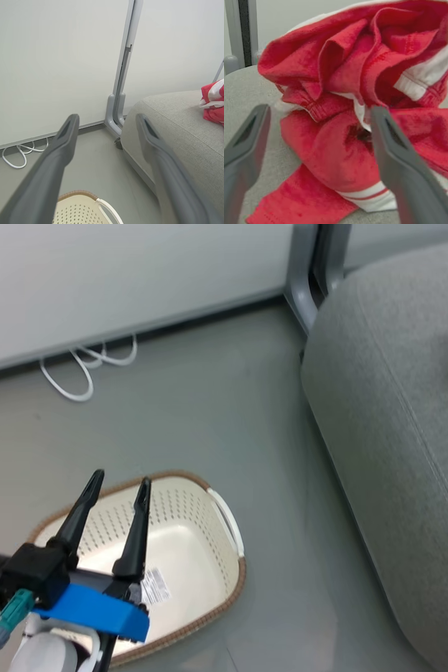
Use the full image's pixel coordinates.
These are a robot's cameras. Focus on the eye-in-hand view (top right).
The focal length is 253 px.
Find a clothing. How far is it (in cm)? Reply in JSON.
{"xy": [365, 72], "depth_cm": 16.1}
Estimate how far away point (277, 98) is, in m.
0.35
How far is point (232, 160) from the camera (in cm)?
7.8
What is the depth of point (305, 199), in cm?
20.9
